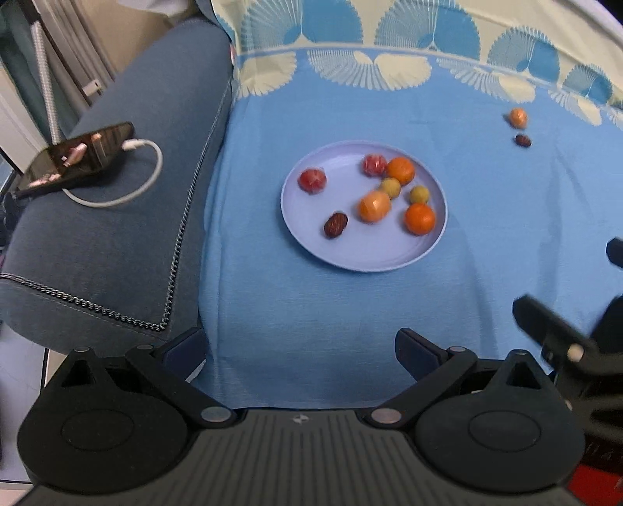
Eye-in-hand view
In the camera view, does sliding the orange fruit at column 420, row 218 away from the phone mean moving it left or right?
Right.
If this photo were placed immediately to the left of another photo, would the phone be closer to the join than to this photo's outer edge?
No.
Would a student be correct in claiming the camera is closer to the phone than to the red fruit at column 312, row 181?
Yes.
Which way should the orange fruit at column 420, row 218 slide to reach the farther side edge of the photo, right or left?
Left.
